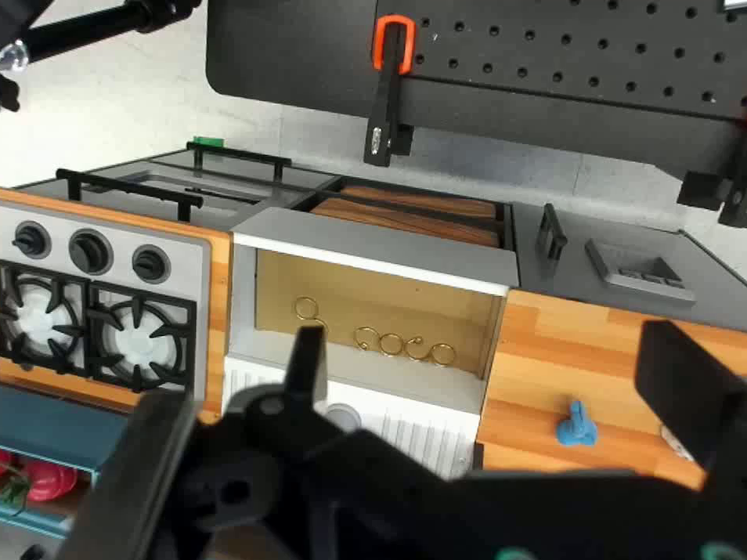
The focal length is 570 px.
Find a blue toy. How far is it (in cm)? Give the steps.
Pixel: (576, 429)
Edges: (577, 400), (577, 444)
Apparent size = 444 - 400 = 44 px
Physical size ~ 5.1 cm
Depth = focal length * physical size / apparent size = 570 * 5.1 / 44 = 66.1 cm
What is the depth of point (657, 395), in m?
0.151
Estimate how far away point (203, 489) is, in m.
0.110
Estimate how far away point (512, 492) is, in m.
0.091
